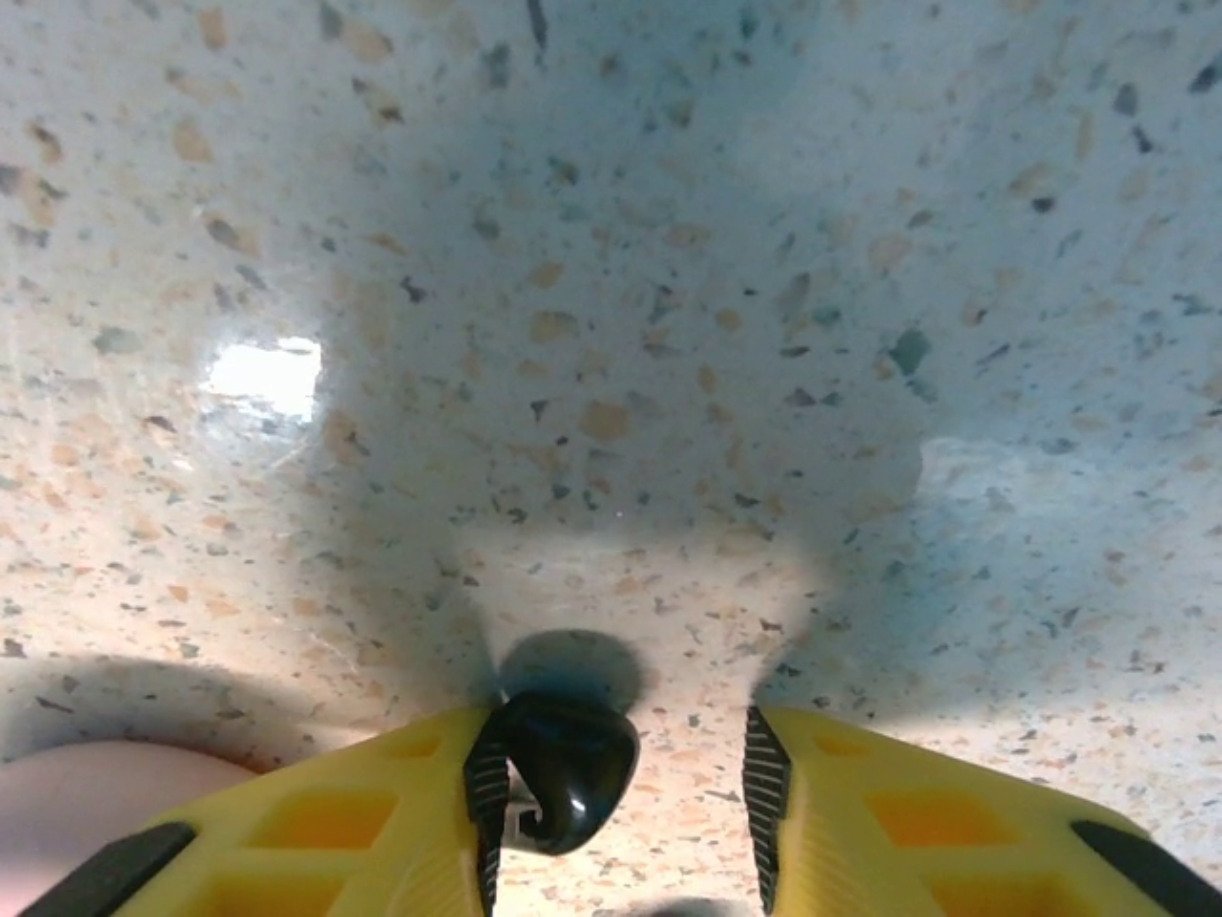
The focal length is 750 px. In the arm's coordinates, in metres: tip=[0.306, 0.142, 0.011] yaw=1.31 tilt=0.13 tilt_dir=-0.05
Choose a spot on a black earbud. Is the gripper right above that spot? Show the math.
Black earbud: at (558, 765)
Going straight down, the gripper lands at: (624, 744)
Offset right in the picture ≈ -0.008 m
Offset up in the picture ≈ 0.006 m, ignoring height (the point only appears below the landing spot because of the viewpoint)
Picture right, in the arm's axes = (cos(yaw), sin(yaw)) = (cos(1.31), sin(1.31)) = (0.258, 0.966)
Picture up, in the arm's axes = (-sin(yaw), cos(yaw)) = (-0.966, 0.258)
Move = offset right × picture right + offset up × picture up = -0.008 × (0.258, 0.966) + 0.006 × (-0.966, 0.258) = (-0.008, -0.006) m
Target = tip + move = (0.306, 0.142) + (-0.008, -0.006) = (0.298, 0.136) m
Length of the move = √((-0.008)² + (-0.006)²) = 0.010 m
Lined up (within 0.02 m)? 0.010 < 0.02, so yes
